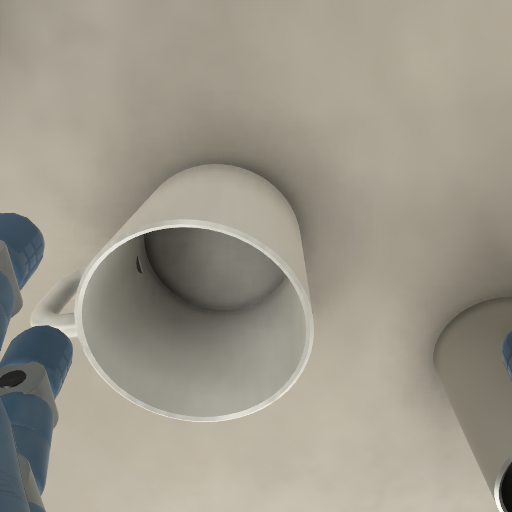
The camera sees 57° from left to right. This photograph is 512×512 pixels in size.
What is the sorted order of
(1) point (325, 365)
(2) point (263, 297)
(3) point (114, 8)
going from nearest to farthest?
1. (3) point (114, 8)
2. (2) point (263, 297)
3. (1) point (325, 365)

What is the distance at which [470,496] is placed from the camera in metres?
0.349

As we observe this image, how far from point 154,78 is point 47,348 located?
0.501 ft

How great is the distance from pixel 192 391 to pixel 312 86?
0.523 ft

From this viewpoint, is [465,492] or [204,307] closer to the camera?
[204,307]

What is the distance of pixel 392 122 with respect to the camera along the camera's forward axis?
0.781ft

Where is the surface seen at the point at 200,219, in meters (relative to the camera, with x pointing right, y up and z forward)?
(-0.020, 0.013, 0.168)

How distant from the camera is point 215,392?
0.220 metres

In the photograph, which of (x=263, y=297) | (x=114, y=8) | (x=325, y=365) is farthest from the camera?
(x=325, y=365)

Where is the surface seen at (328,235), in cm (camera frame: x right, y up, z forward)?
(4.1, 1.2, 26.6)

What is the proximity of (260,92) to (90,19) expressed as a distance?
0.088m

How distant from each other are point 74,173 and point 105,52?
0.066 m

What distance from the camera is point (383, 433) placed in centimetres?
32.7

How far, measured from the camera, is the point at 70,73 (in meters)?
0.236

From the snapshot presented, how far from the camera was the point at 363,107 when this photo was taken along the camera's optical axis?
9.27 inches

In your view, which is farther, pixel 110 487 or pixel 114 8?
pixel 110 487

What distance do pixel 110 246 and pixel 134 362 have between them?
7.0 centimetres

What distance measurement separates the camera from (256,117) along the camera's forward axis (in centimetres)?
24.0

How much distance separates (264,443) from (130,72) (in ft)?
0.847

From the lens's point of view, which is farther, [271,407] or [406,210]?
[271,407]

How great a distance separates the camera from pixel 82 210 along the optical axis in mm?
267

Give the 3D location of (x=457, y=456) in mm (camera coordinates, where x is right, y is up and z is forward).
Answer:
(143, -143, 333)

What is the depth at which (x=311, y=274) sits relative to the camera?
0.277 meters
